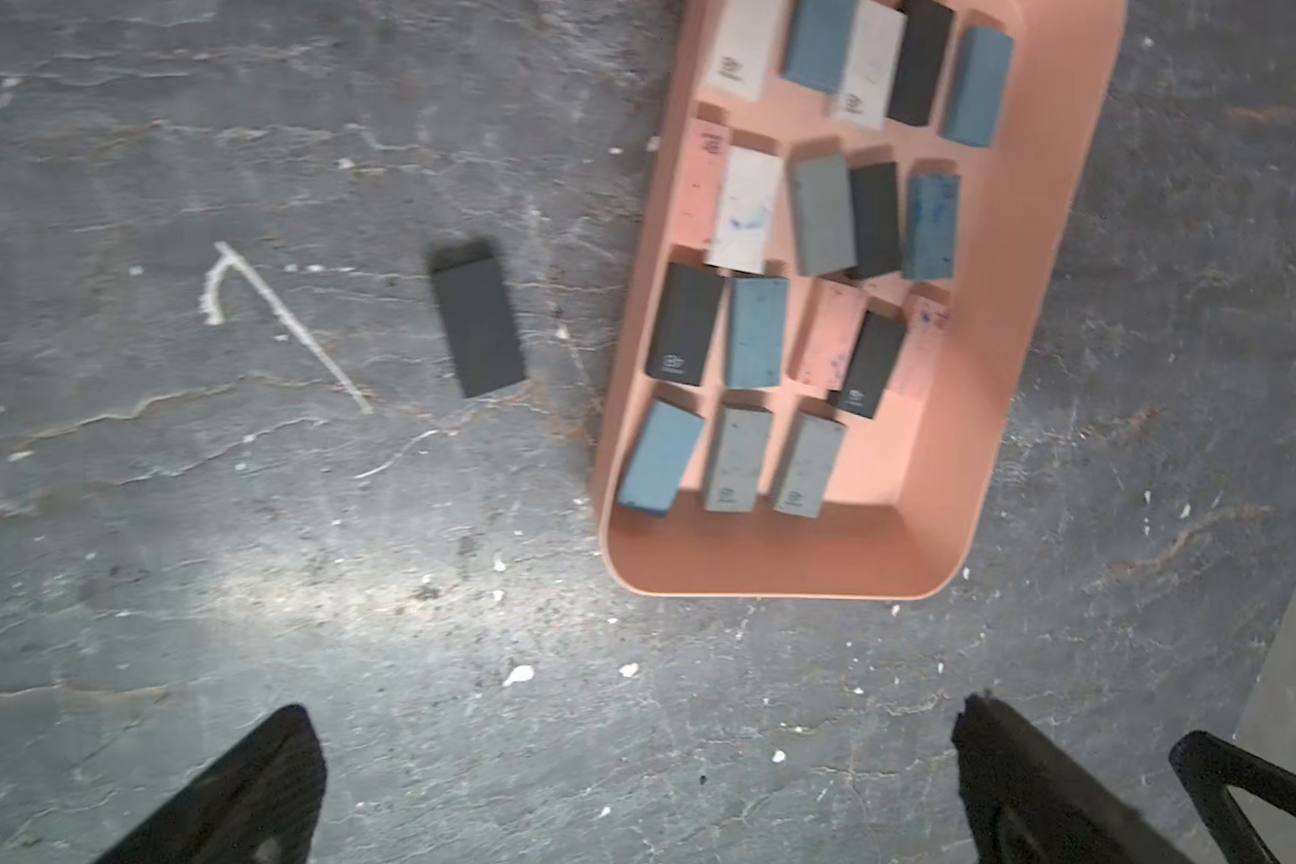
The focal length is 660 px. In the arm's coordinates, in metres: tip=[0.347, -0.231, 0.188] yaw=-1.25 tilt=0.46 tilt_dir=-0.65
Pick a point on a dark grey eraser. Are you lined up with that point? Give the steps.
Dark grey eraser: at (731, 484)
Going straight down, the gripper lands at: (469, 428)
Gap right in the picture ≈ 0.109 m
Gap up in the picture ≈ -0.033 m
Picture right, in the arm's axes = (cos(yaw), sin(yaw)) = (cos(-1.25), sin(-1.25)) = (0.315, -0.949)
Picture up, in the arm's axes = (-sin(yaw), cos(yaw)) = (0.949, 0.315)
Move = gap right × picture right + gap up × picture up = 0.109 × (0.315, -0.949) + (-0.033) × (0.949, 0.315) = (0.003, -0.114) m
Goal = tip + move = (0.347, -0.231) + (0.003, -0.114) = (0.350, -0.345) m
Length of the move = √(0.003² + (-0.114)²) = 0.114 m
Lined up (within 0.02 m)? 0.114 ≥ 0.02, so no
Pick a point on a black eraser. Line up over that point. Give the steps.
Black eraser: at (691, 285)
Going straight down, the gripper lands at: (469, 428)
Gap right in the picture ≈ 0.086 m
Gap up in the picture ≈ 0.049 m
Picture right, in the arm's axes = (cos(yaw), sin(yaw)) = (cos(-1.25), sin(-1.25)) = (0.315, -0.949)
Picture up, in the arm's axes = (-sin(yaw), cos(yaw)) = (0.949, 0.315)
Move = gap right × picture right + gap up × picture up = 0.086 × (0.315, -0.949) + 0.049 × (0.949, 0.315) = (0.074, -0.066) m
Goal = tip + move = (0.347, -0.231) + (0.074, -0.066) = (0.421, -0.297) m
Length of the move = √(0.074² + (-0.066)²) = 0.099 m
Lined up to begin with (within 0.02 m)? 0.099 ≥ 0.02, so no
